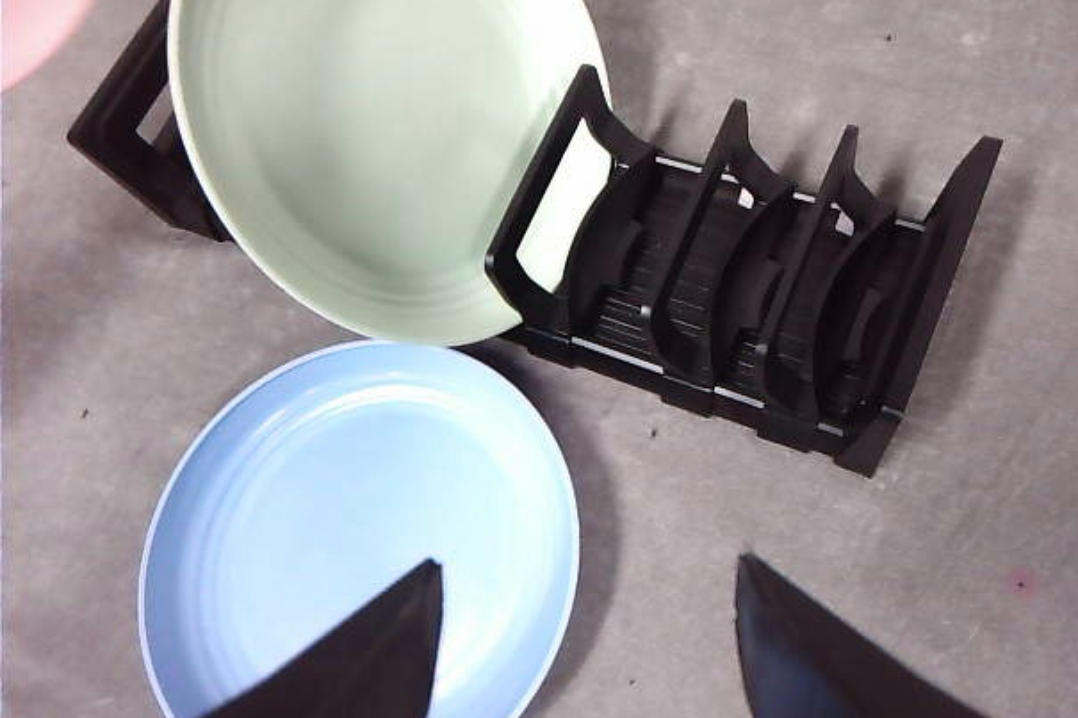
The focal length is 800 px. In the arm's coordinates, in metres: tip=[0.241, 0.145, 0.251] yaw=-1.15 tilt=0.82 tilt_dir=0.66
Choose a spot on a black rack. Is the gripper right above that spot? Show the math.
Black rack: pixel (751, 285)
Where the gripper would land: (719, 691)
Gap right in the picture ≈ 0.027 m
Gap up in the picture ≈ 0.173 m
Picture right, in the arm's axes = (cos(yaw), sin(yaw)) = (cos(-1.15), sin(-1.15)) = (0.408, -0.913)
Picture up, in the arm's axes = (-sin(yaw), cos(yaw)) = (0.913, 0.408)
Move = gap right × picture right + gap up × picture up = 0.027 × (0.408, -0.913) + 0.173 × (0.913, 0.408) = (0.169, 0.046) m
Target = tip + move = (0.241, 0.145) + (0.169, 0.046) = (0.410, 0.191) m
Length of the move = √(0.169² + 0.046²) = 0.175 m
Lined up (within 0.02 m)? 0.175 ≥ 0.02, so no
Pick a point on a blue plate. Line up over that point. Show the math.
Blue plate: pixel (369, 460)
Where the gripper would land: (719, 691)
Gap right in the picture ≈ -0.156 m
Gap up in the picture ≈ 0.102 m
Picture right, in the arm's axes = (cos(yaw), sin(yaw)) = (cos(-1.15), sin(-1.15)) = (0.408, -0.913)
Picture up, in the arm's axes = (-sin(yaw), cos(yaw)) = (0.913, 0.408)
Move = gap right × picture right + gap up × picture up = -0.156 × (0.408, -0.913) + 0.102 × (0.913, 0.408) = (0.029, 0.184) m
Target = tip + move = (0.241, 0.145) + (0.029, 0.184) = (0.270, 0.329) m
Length of the move = √(0.029² + 0.184²) = 0.186 m
Already lined up (within 0.02 m)? 0.186 ≥ 0.02, so no
